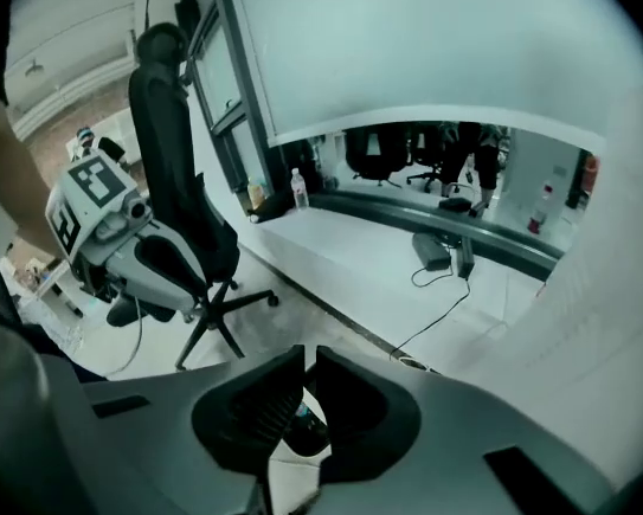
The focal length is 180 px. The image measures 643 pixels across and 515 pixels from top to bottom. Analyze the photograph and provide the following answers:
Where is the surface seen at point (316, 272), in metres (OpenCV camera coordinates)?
(-0.019, 0.064, 0.733)

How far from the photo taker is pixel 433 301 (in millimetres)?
409

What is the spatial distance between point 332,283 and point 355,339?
29.5 cm

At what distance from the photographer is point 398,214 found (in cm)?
67.6

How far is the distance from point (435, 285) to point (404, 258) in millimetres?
134

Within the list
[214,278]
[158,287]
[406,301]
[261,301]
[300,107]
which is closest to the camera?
[158,287]

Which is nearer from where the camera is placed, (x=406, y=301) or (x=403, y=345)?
(x=406, y=301)

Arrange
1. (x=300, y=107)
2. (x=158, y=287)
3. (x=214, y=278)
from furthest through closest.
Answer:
(x=300, y=107)
(x=214, y=278)
(x=158, y=287)

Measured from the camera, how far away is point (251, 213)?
100.5 centimetres

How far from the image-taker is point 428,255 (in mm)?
468

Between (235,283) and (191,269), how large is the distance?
102.9 cm

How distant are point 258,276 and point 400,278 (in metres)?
0.967

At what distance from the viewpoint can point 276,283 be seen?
3.634 feet

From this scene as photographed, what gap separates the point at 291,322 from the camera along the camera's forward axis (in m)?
0.874

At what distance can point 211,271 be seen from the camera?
52.7cm

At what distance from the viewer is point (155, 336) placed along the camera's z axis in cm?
85.5

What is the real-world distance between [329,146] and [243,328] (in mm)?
1109

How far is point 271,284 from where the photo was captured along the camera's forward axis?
43.70 inches

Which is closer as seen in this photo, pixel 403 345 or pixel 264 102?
pixel 403 345

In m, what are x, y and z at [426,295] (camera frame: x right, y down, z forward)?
(0.274, 0.098, 0.427)

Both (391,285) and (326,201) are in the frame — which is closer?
(391,285)

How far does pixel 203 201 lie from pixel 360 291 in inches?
24.33

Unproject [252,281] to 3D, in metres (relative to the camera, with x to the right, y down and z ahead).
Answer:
(-0.468, 0.163, 1.159)
